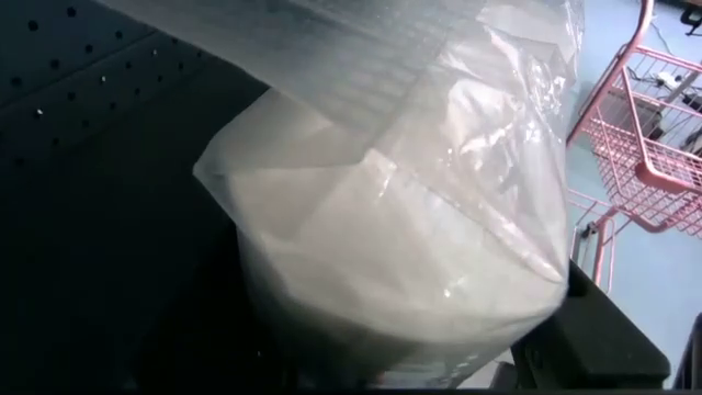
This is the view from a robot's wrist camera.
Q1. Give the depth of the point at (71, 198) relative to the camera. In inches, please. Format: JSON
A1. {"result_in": 9.8}

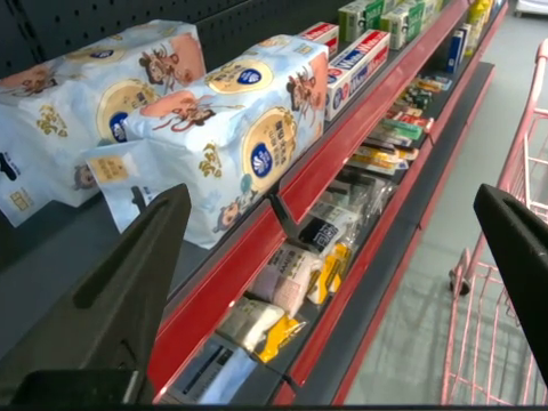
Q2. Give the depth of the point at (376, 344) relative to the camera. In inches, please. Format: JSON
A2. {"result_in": 45.6}

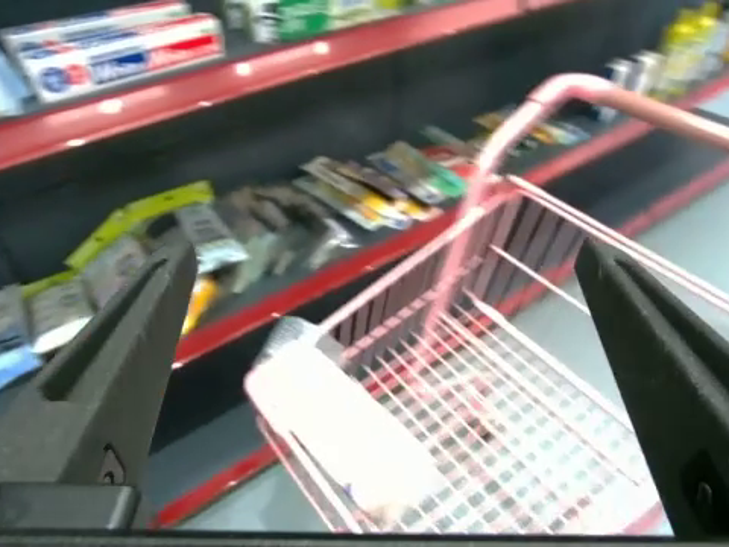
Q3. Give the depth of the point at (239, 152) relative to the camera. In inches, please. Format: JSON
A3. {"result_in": 38.7}

